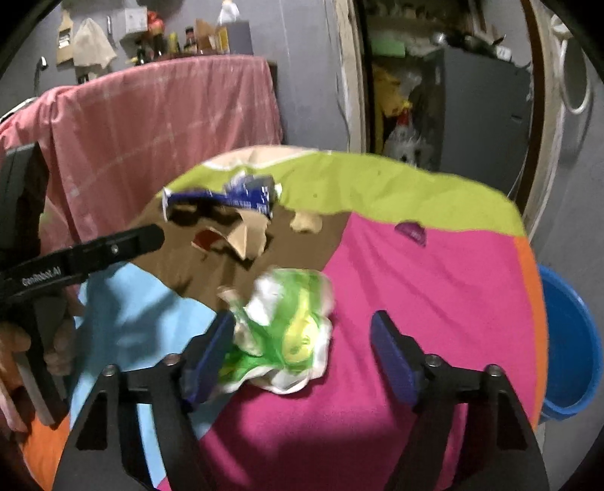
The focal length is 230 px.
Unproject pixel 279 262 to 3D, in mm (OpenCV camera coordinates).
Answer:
(-15, 8, 177)

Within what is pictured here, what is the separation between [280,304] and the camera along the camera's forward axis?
11.7 cm

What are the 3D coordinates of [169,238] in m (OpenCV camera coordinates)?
(-0.141, -0.014, 0.223)

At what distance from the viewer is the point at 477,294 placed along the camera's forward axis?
0.12 metres

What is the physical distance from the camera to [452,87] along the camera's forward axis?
62.1cm

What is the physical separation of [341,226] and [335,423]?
0.16m

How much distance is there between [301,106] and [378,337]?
0.73m

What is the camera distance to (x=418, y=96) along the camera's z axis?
1119 millimetres

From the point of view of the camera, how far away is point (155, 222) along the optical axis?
0.25 meters

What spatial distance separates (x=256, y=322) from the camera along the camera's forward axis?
11.1 cm

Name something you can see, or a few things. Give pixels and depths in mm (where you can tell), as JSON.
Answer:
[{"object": "blue basin", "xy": [570, 340]}, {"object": "small purple scrap", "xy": [413, 232], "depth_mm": 184}]

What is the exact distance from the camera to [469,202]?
19.0 centimetres

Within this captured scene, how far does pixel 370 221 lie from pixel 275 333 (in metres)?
0.14

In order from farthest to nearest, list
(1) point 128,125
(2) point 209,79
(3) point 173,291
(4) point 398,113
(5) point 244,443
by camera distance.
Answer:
(4) point 398,113 > (2) point 209,79 > (1) point 128,125 > (3) point 173,291 > (5) point 244,443

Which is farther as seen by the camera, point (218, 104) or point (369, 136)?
point (369, 136)

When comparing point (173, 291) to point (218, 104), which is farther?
point (218, 104)

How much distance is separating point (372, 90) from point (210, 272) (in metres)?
1.38

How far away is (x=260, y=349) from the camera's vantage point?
0.338 ft
